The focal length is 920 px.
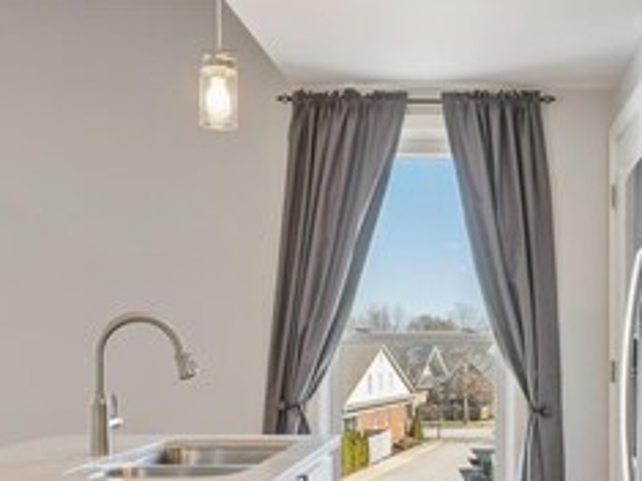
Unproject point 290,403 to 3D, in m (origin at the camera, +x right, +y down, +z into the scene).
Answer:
(-0.12, 0.69, 3.92)

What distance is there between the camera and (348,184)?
401cm

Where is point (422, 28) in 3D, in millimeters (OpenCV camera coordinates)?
(379, -761, 3397)

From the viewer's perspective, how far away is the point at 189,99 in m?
4.21

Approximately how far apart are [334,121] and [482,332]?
3.69 ft

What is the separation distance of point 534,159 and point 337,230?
90 centimetres

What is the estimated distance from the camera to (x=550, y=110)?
401cm

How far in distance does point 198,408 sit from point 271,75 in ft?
4.89

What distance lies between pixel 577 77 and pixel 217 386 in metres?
2.06

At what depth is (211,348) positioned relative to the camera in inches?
161

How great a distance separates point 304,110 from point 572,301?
1427mm

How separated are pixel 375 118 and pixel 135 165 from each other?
3.49 ft

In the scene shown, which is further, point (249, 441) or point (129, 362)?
point (129, 362)

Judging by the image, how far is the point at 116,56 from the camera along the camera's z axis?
14.0ft

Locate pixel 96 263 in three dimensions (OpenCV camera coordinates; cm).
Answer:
(-95, 12, 421)

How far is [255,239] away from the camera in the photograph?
4120 mm

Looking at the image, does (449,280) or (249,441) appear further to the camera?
(449,280)

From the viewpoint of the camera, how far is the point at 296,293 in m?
3.98

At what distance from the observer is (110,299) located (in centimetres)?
418

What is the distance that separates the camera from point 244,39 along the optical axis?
4.21 metres
